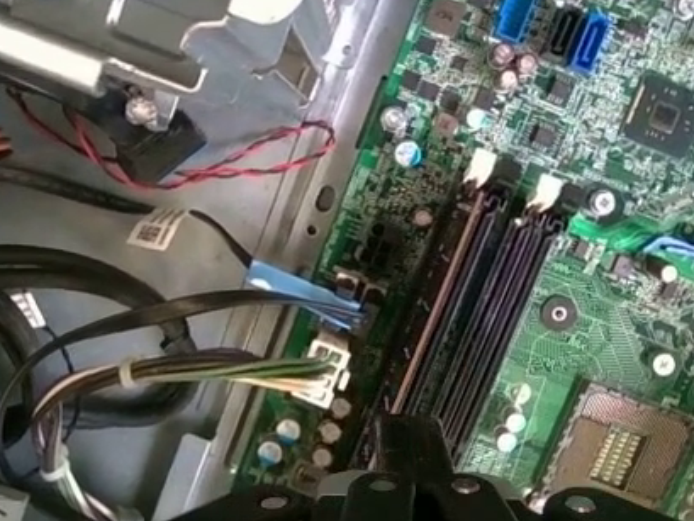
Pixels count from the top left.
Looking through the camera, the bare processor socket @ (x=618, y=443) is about 23cm away.
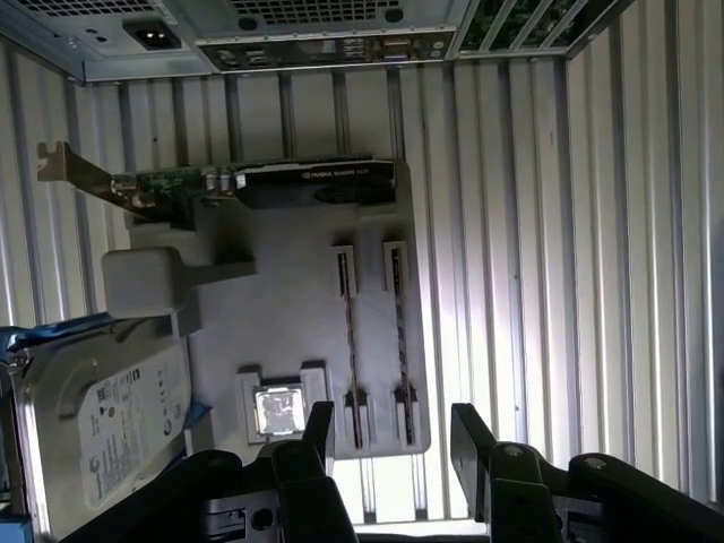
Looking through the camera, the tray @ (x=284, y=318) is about 32cm away.
